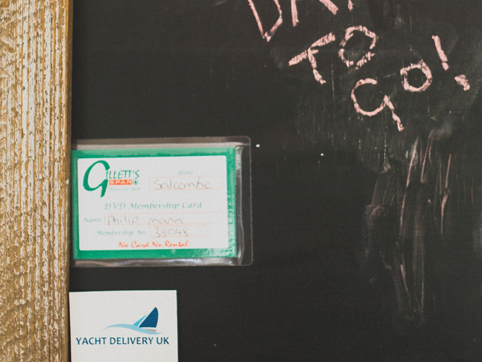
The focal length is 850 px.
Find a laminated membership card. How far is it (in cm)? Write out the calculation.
Position in the image: (155, 202)
Edge pixels: (72, 202), (237, 201)
Apparent span = √((237 - 72)² + (202 - 201)²) = 165 px
Real span ≈ 9.3 cm
Depth = focal length × real span / apparent span = 850 × 9.3 / 165 = 47.9 cm
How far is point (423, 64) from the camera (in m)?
0.483
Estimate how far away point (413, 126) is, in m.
0.485
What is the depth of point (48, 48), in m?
0.481
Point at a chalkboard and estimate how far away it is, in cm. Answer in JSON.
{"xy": [342, 70], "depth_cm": 48.4}
